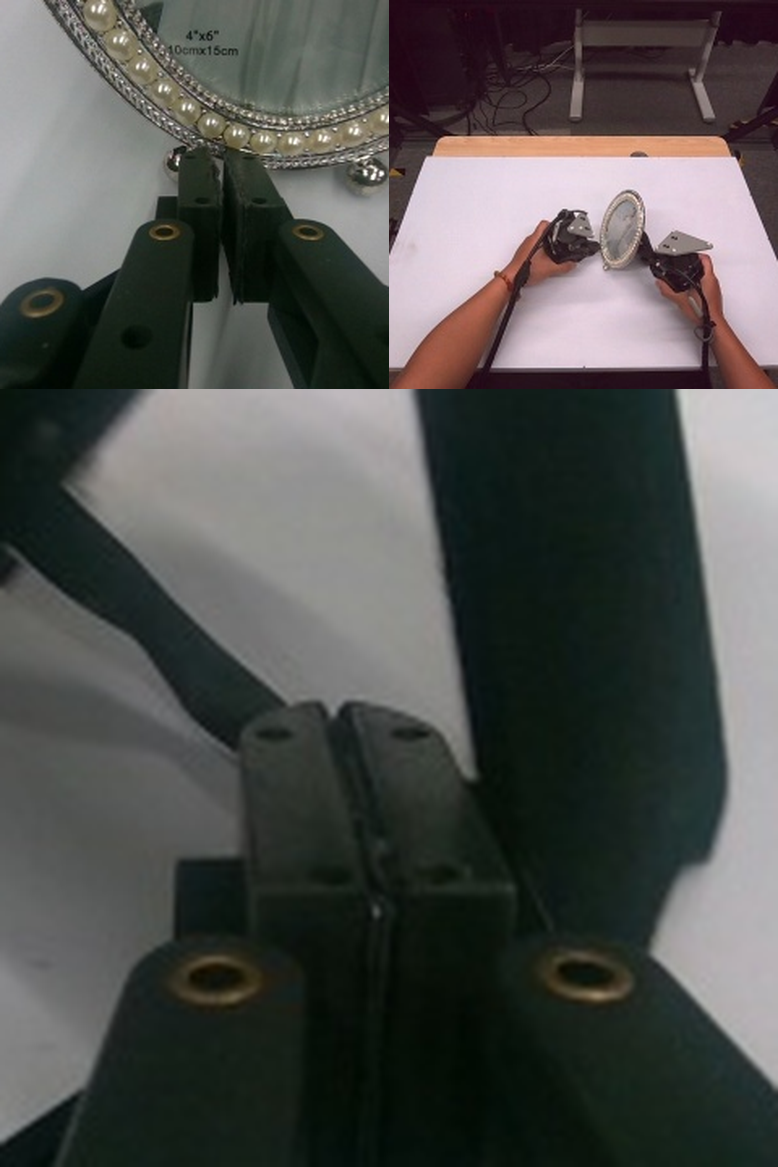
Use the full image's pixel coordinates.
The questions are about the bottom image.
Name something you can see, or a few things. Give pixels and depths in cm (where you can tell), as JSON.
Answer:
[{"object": "thin black strap", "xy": [146, 616], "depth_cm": 15.7}, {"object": "black stand leg", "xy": [540, 499]}]

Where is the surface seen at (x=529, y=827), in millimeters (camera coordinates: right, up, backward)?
(11, -4, -90)

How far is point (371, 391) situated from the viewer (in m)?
0.20

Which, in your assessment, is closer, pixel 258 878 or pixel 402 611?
pixel 258 878

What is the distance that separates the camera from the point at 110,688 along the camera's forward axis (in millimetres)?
152

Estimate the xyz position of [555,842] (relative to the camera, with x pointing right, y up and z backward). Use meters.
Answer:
(0.013, -0.005, -0.090)

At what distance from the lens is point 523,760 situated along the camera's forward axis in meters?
0.09

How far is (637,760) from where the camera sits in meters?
0.09

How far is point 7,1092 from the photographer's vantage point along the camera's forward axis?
0.12 m

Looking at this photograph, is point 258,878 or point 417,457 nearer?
point 258,878

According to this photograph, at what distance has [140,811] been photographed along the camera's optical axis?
0.467 ft

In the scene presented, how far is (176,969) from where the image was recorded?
7.1 centimetres

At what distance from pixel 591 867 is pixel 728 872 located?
0.07 meters

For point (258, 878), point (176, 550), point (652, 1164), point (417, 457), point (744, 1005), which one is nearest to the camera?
point (652, 1164)

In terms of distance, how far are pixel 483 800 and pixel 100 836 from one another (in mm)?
64

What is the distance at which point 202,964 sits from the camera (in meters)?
0.07

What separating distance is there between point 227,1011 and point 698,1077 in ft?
0.09

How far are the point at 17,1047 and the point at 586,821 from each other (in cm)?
7.0
